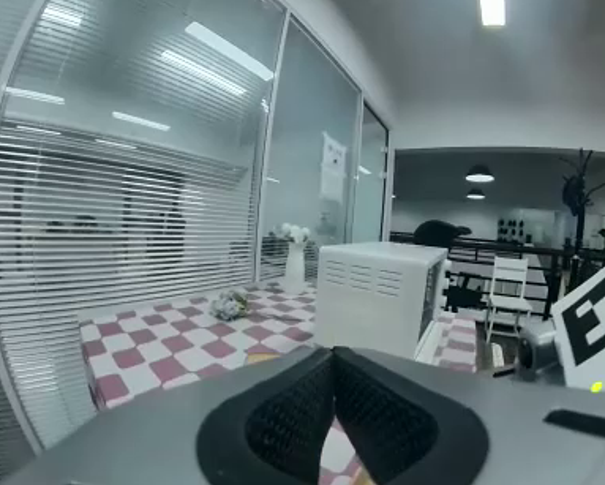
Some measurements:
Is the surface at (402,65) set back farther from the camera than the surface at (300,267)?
yes
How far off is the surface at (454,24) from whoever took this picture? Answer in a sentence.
The estimated depth of the surface at (454,24) from the camera is 1.58 metres.
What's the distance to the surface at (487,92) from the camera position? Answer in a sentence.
The surface at (487,92) is at a depth of 1.97 metres.
